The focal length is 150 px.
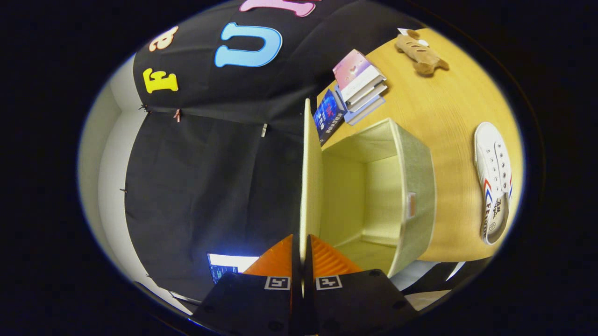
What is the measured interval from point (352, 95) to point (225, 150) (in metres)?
0.860

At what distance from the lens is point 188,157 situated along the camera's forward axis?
0.805 meters

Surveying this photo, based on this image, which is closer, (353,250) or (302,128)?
(353,250)

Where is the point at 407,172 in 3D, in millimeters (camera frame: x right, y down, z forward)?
(140, -2, 172)

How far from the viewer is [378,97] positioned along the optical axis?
1.170 feet

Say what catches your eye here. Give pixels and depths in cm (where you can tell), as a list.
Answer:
- beige storage box (414,187): 17.8 cm
- wooden desk (448,116)

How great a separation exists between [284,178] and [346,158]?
715 millimetres

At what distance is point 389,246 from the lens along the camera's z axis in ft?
0.953

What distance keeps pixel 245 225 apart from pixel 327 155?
0.812 meters

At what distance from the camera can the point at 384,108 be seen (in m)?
0.379

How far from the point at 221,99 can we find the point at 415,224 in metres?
1.104

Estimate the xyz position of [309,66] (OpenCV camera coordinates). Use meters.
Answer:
(0.032, -0.603, 0.574)

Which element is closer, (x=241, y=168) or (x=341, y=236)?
(x=341, y=236)

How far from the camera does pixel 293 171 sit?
42.18 inches

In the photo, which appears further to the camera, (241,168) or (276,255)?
(241,168)

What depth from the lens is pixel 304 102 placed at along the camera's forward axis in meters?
0.894

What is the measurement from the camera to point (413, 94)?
0.278 meters

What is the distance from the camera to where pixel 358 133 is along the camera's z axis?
0.259 m
